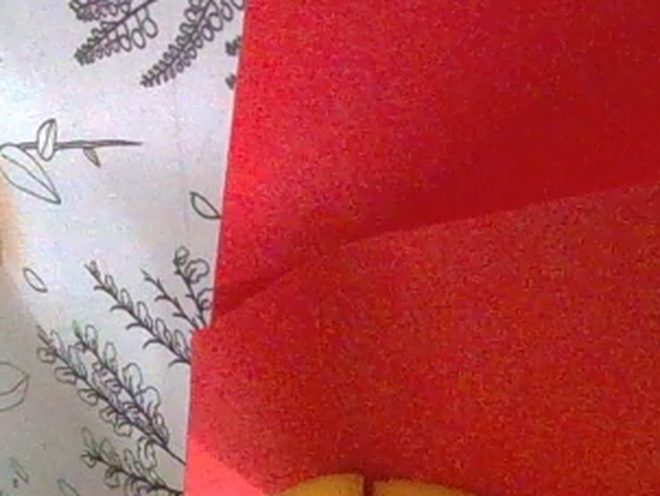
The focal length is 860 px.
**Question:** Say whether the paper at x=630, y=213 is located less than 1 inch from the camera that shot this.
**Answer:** No

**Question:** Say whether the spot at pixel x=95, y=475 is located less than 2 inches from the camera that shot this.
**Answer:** No

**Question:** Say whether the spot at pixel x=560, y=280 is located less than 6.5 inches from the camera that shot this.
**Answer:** Yes

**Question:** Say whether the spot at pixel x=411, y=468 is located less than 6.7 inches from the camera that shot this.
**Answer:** Yes

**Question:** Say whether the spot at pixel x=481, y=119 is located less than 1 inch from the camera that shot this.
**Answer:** No

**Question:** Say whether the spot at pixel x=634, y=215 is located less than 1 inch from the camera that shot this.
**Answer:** No

